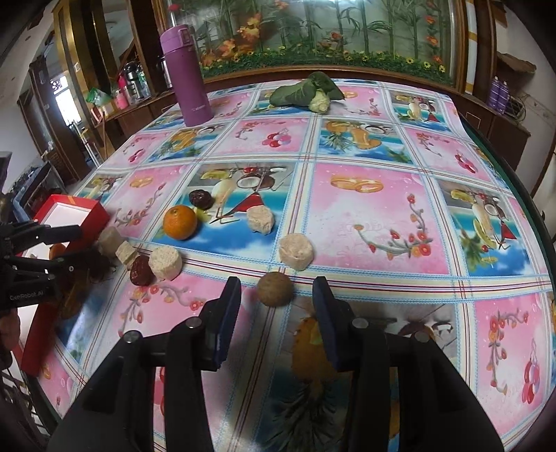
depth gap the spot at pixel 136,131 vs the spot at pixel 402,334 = 117 cm
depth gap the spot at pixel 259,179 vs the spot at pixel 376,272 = 8 cm
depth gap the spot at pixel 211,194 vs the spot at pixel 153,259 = 7 cm
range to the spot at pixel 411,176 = 20 cm
